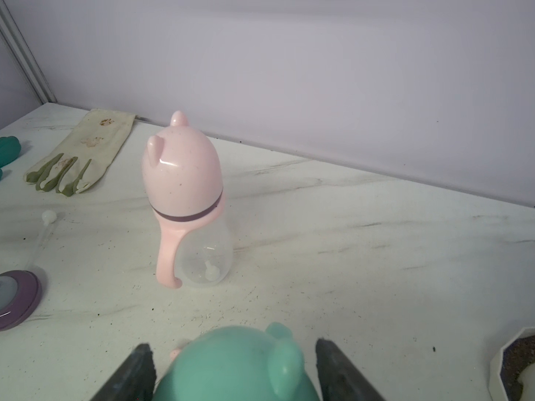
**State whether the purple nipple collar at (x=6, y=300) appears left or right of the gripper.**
Easy: left.

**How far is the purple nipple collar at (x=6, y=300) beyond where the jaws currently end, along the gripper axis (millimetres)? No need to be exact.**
Around 147mm to go.

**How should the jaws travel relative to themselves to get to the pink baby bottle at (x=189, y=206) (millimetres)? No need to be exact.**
The move is 36mm left, 5mm up and 119mm forward.

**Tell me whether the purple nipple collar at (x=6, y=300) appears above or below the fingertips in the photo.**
The purple nipple collar at (x=6, y=300) appears above the fingertips in the photo.

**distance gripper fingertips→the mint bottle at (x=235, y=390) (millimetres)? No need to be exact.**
Roughly 26mm.

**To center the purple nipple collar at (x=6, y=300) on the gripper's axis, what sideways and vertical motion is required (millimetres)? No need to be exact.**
In the end effector's frame, pointing the fingers straight at the purple nipple collar at (x=6, y=300) calls for a shift of 260mm left and 119mm down.

